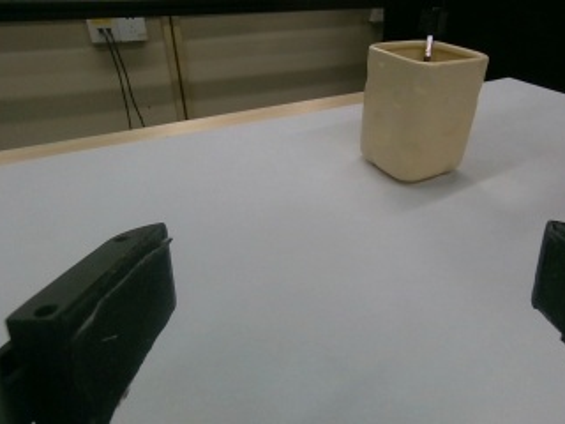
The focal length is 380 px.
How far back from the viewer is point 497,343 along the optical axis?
20.1 centimetres

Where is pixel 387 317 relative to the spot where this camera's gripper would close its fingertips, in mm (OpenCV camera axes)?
(42, 54, 107)

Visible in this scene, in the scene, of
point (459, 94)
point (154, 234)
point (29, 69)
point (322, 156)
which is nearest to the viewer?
point (154, 234)

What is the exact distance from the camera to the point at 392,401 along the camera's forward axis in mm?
177

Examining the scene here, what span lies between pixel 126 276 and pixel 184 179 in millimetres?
292

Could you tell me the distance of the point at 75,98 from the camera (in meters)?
1.339

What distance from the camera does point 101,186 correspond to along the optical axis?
35.0 centimetres

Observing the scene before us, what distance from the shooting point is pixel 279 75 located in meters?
1.671

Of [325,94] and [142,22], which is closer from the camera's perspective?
[142,22]

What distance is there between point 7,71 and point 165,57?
46.9 centimetres

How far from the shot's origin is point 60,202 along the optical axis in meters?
0.329

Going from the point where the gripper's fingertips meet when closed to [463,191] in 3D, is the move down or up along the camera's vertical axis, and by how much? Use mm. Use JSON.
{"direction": "up", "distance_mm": 26}

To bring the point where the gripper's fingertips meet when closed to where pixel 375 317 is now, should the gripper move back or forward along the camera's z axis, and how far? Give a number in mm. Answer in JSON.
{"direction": "forward", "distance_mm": 107}

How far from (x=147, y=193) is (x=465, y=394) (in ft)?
0.919

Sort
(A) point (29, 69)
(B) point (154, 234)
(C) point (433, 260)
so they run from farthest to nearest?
1. (A) point (29, 69)
2. (C) point (433, 260)
3. (B) point (154, 234)

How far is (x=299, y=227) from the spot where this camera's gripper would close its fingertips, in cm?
18.2

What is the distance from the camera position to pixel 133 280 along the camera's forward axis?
76 mm

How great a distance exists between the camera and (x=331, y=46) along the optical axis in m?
1.722

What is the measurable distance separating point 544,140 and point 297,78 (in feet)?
4.640

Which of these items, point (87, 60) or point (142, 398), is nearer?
point (142, 398)

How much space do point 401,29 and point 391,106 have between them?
48.81 inches

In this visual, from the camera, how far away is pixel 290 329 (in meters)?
0.215

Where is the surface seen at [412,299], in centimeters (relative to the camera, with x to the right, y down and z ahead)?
(8.0, 5.4, 22.9)

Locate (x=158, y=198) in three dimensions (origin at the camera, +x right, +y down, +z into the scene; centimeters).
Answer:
(-10.4, -1.1, 33.2)

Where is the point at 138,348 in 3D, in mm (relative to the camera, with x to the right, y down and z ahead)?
(-29, 28, 79)

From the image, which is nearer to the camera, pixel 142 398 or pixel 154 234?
pixel 154 234

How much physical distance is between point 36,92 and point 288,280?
136.4cm
